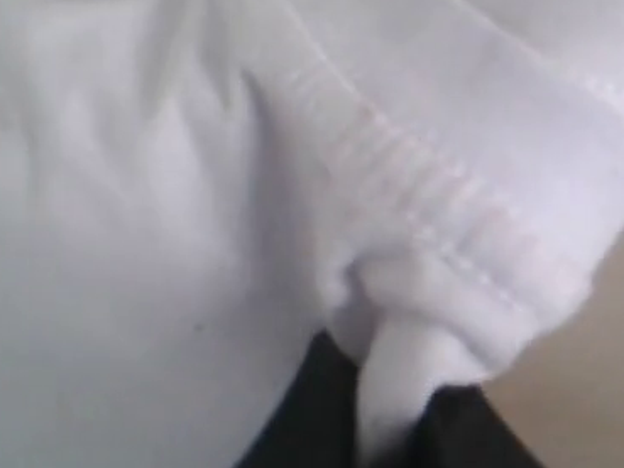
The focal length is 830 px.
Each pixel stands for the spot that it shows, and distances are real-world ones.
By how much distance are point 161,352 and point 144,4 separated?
67mm

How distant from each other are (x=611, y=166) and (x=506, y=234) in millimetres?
20

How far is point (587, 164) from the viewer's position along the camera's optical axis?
4.71 inches

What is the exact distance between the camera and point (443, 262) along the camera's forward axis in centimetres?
11.5

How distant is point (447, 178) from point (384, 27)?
32mm

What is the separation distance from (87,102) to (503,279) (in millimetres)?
92

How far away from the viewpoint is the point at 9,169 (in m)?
0.171

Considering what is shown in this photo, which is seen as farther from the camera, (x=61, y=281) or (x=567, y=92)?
(x=61, y=281)

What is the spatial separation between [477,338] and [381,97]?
0.042 metres

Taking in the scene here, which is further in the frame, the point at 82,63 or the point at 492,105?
the point at 82,63

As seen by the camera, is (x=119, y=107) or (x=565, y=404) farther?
(x=119, y=107)

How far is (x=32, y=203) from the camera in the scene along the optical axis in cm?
16.8

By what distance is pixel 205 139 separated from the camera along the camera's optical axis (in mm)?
152

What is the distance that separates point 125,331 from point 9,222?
3.5 cm

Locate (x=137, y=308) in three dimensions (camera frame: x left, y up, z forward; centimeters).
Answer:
(3.2, -1.3, 15.7)

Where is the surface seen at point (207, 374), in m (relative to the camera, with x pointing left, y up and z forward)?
(0.018, -0.024, 0.151)

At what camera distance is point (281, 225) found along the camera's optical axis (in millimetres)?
142

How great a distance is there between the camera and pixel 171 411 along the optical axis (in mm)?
153

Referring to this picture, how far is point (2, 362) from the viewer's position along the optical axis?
169 mm

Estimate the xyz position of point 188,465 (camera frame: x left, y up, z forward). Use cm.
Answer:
(2.1, -4.0, 15.1)

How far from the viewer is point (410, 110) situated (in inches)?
4.98
